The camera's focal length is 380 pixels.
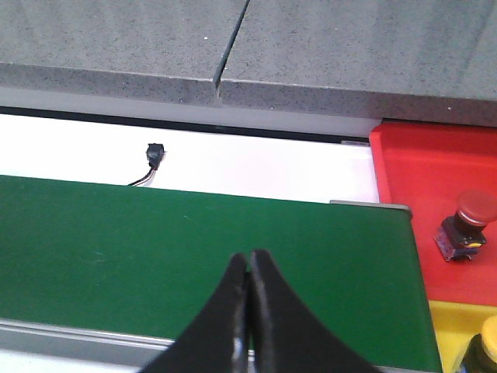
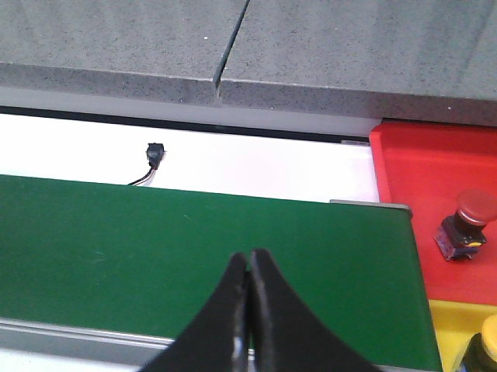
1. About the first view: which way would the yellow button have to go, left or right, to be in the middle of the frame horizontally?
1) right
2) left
2)
